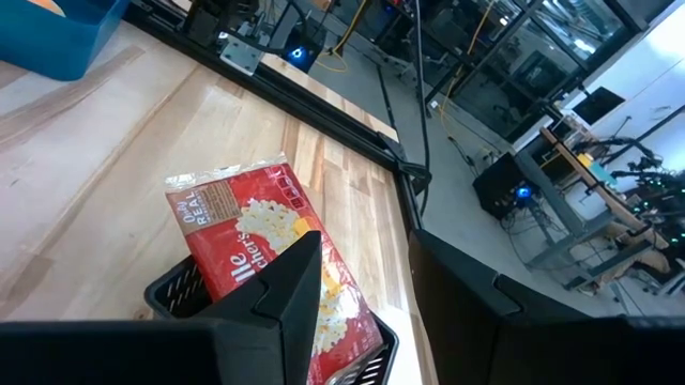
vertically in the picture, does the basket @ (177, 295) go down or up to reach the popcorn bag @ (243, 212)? Up.
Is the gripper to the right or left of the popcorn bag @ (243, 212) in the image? Right.
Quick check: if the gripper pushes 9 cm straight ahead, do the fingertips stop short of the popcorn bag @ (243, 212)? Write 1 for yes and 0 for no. 1
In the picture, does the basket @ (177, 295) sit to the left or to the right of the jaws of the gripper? Left.
